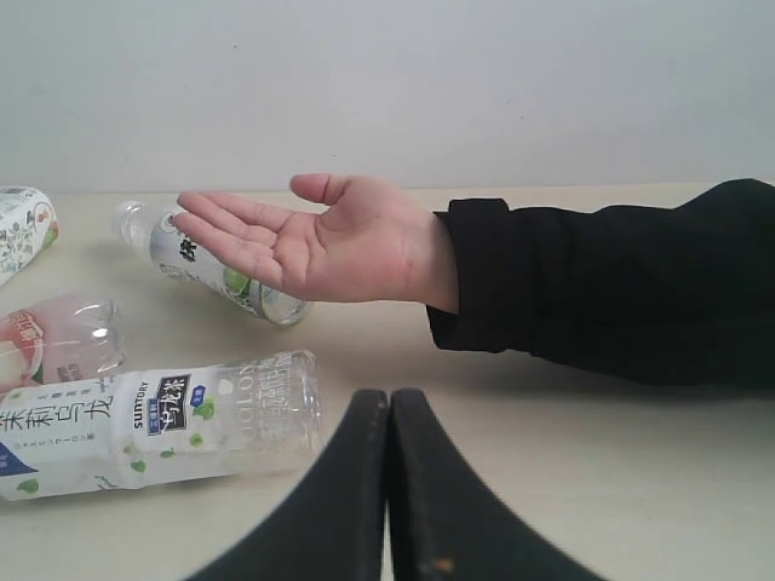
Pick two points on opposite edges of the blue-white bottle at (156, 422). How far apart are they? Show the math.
Actual size ≈ 6.0 cm
Edges: (150, 370), (164, 482)
Apparent size = √((164 − 150)² + (482 − 370)²) = 113 px
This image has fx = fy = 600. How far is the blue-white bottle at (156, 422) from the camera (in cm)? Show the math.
Distance from the camera = focal length × actual size / apparent size = 600 × 6.0 / 113 = 31.9 cm
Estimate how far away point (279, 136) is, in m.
0.674
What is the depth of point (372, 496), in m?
0.079
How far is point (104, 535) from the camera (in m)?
0.322
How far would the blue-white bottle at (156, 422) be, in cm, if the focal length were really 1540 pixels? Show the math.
Distance from the camera = focal length × actual size / apparent size = 1540 × 6.0 / 113 = 81.8 cm
